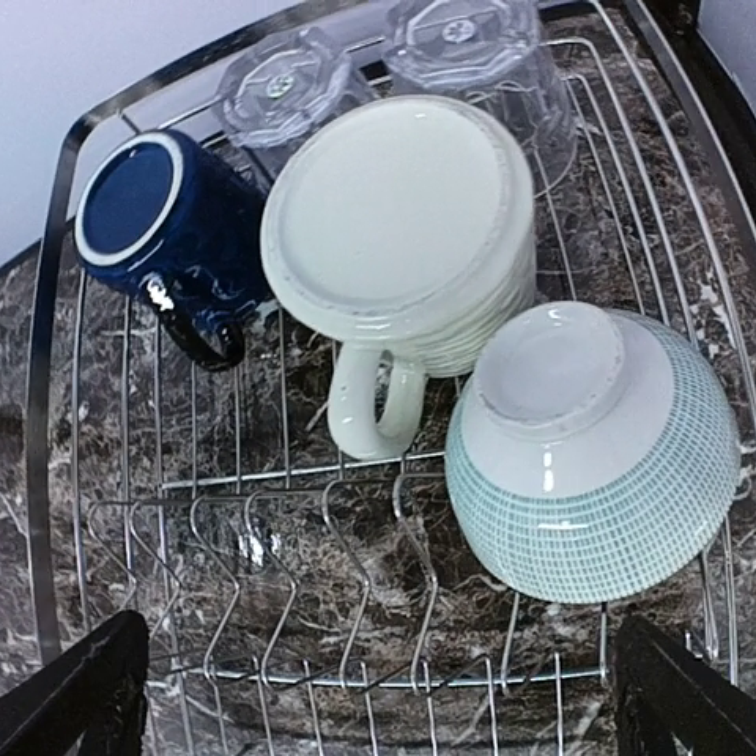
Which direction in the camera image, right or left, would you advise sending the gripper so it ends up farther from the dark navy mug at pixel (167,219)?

right

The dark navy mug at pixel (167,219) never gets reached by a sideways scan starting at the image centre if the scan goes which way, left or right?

right

